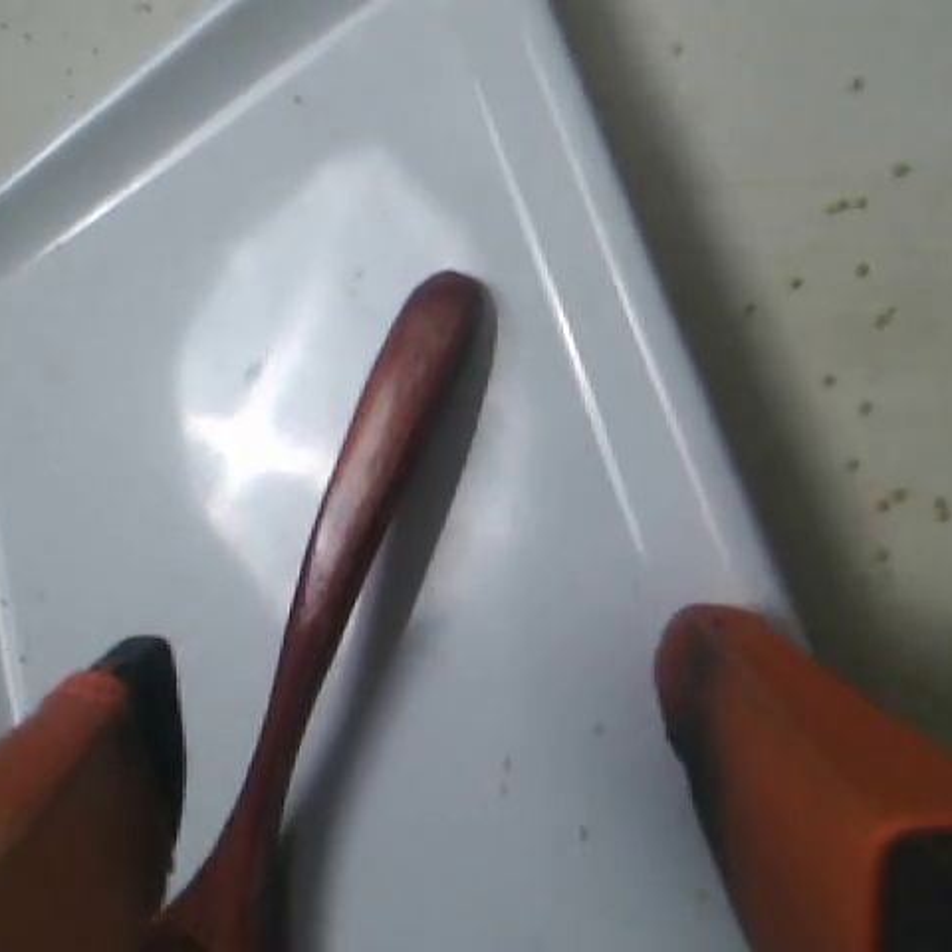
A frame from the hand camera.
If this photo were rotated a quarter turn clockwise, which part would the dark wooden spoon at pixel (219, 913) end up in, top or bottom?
Top
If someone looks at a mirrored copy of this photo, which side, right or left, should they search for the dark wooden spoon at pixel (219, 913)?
Right
